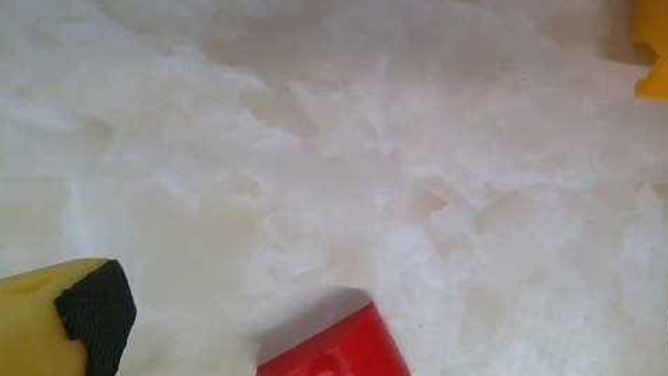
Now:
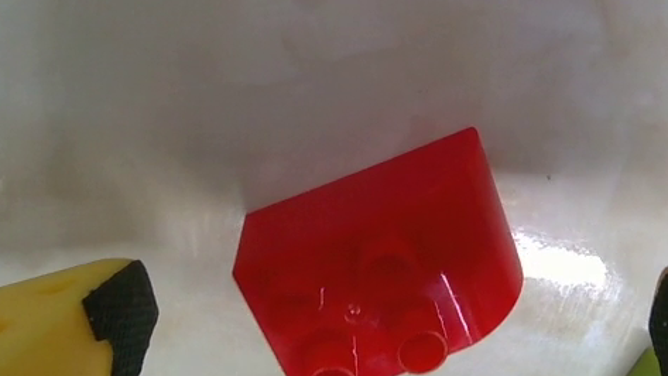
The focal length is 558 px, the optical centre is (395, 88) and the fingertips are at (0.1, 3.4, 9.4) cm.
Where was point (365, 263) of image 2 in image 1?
out of view
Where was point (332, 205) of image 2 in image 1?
[301, 353]
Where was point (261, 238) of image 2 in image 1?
[265, 375]
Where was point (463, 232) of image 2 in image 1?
[367, 358]
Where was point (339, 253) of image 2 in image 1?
out of view
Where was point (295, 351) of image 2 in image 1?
out of view
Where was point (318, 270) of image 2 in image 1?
out of view
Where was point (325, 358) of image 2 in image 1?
out of view
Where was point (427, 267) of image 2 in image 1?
out of view
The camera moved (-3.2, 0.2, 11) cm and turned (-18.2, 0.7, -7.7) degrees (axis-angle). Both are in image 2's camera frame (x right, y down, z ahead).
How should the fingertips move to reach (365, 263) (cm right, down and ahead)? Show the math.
Match in image 1: out of view, so can't triangulate
Depth ≈ 8.8 cm
Right of the camera = (x − centre x) × depth ÷ focal length = (365 − 395) × 8.8 ÷ 558 = -0.5 cm
Down from the camera = (y − centre y) × depth ÷ focal length = (263 − 88) × 8.8 ÷ 558 = 2.8 cm
From the fingertips = (right, down, depth) − fingertips = (-0.5, 2.8, 8.8) − (0.1, 3.4, 9.4) = (-0.6, -0.6, -0.6) cm
Between the fingers? yes
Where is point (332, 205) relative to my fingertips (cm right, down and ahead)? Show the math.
Match in image 1: (301, 353)
Lens distortion: too large to triangulate
Depth ≈ 9.8 cm
Right of the camera = (x − centre x) × depth ÷ focal length = (332 − 395) × 9.8 ÷ 558 = -1.1 cm
Down from the camera = (y − centre y) × depth ÷ focal length = (205 − 88) × 9.8 ÷ 558 = 2.1 cm
From the fingertips = (right, down, depth) − fingertips = (-1.1, 2.1, 9.8) − (0.1, 3.4, 9.4) = (-1.2, -1.3, 0.4) cm
Between the fingers? maybe
